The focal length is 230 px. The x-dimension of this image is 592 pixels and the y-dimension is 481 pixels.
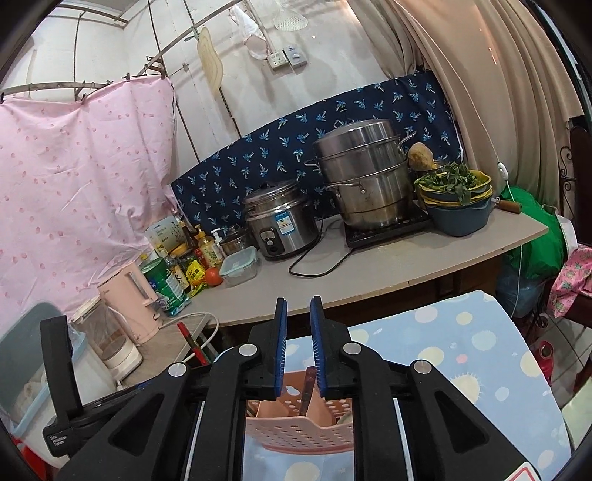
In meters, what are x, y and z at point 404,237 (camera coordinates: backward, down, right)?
(-0.659, -0.035, 0.333)

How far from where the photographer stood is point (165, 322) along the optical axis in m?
0.675

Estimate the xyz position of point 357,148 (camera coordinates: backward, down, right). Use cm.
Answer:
(-57.1, -27.3, 16.3)

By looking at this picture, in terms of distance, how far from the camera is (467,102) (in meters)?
0.578

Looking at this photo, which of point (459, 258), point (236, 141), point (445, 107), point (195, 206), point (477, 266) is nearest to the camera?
point (459, 258)

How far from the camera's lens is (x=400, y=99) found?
762 millimetres

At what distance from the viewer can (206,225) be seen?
1.193m

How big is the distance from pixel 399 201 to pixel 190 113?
1.161 metres

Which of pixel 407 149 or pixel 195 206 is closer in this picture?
pixel 407 149

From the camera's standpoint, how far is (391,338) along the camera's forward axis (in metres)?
0.386

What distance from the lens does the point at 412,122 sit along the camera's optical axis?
0.778m

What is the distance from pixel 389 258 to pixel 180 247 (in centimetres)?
93.8

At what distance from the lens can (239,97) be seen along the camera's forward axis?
0.965 meters

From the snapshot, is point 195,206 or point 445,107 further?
point 195,206

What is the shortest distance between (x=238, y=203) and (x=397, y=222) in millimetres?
776

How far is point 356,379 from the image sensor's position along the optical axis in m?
0.063

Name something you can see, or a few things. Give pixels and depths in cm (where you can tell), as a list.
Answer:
- dark chopstick (308, 389)
- holder (296, 426): 19.3 cm

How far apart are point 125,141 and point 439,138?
1394 millimetres
